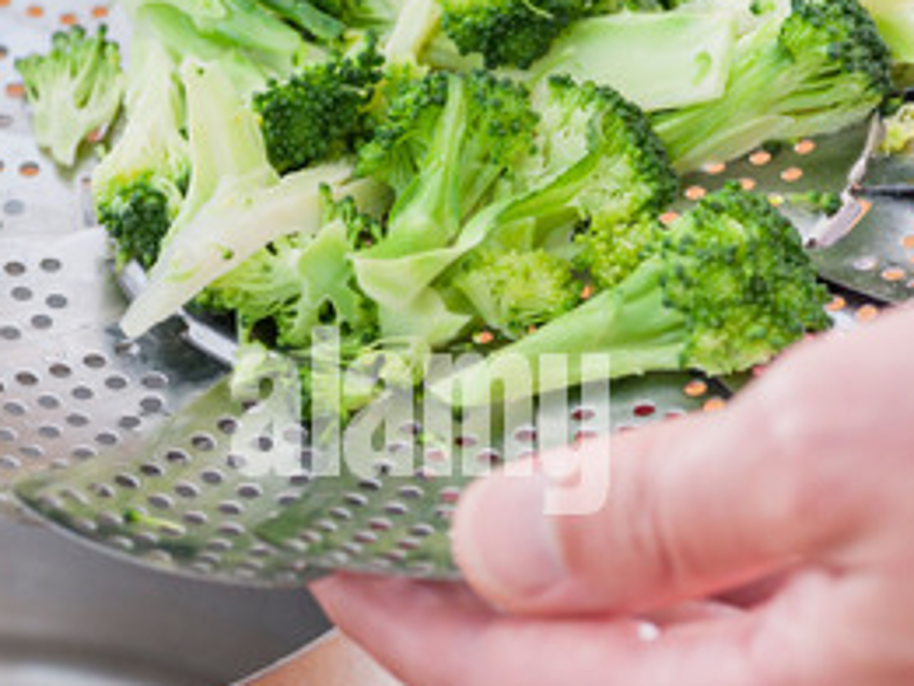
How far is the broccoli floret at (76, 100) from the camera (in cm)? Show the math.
Edges: (70, 28), (70, 172)
True size ≈ 2.8 cm
Apparent size = 172 - 28 = 144 px
Focal length ≈ 3570 px
Depth = focal length · true size / apparent size = 3570 · 2.8 / 144 = 69.4 cm
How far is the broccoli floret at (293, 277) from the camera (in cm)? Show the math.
Edges: (194, 317), (362, 218)
True size ≈ 3.5 cm
Apparent size = √((362 - 194)² + (317 - 218)²) = 195 px
Depth = focal length · true size / apparent size = 3570 · 3.5 / 195 = 64.1 cm
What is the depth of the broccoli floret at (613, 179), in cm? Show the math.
Edges: (537, 83), (641, 258)
True size ≈ 3.6 cm
Apparent size = √((641 - 537)² + (258 - 83)²) = 204 px
Depth = focal length · true size / apparent size = 3570 · 3.6 / 204 = 63.0 cm
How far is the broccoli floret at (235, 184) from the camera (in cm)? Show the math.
Edges: (202, 66), (133, 340)
True size ≈ 5.1 cm
Apparent size = √((202 - 133)² + (340 - 66)²) = 283 px
Depth = focal length · true size / apparent size = 3570 · 5.1 / 283 = 64.3 cm
